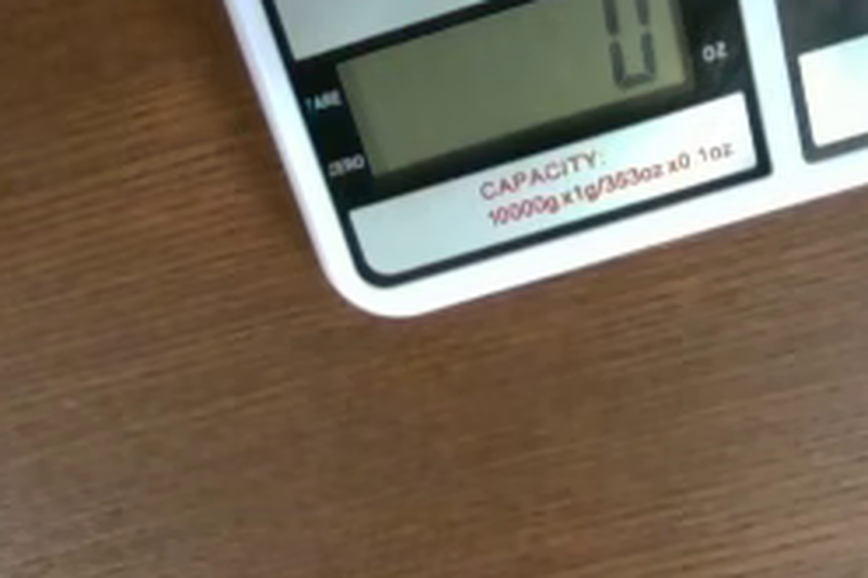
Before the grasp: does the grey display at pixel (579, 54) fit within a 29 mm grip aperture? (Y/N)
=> Y
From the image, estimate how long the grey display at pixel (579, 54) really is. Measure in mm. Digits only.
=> 52
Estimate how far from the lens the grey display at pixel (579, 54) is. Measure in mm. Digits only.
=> 174
